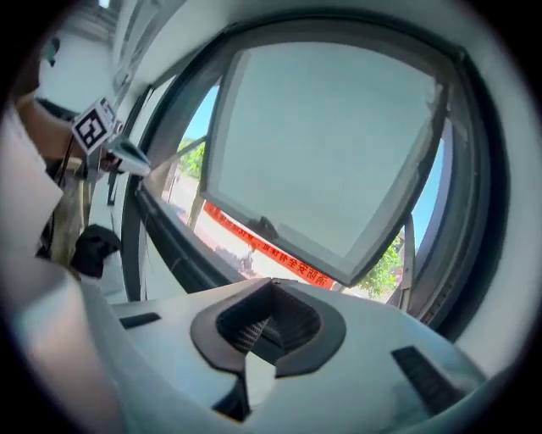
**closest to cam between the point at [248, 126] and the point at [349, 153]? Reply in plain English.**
Pretty sure it's the point at [349, 153].

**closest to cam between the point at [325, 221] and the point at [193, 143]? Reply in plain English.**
Pretty sure it's the point at [325, 221].

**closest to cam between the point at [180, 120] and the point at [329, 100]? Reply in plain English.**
Pretty sure it's the point at [329, 100].

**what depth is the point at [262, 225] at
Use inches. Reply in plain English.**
Depth: 19.2 inches.

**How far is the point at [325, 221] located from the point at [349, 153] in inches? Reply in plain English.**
Somewhere around 8.6 inches.

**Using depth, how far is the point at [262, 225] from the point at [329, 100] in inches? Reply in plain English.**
roughly 18.9 inches

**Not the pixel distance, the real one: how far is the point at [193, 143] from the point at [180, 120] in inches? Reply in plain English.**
Just about 4.5 inches.

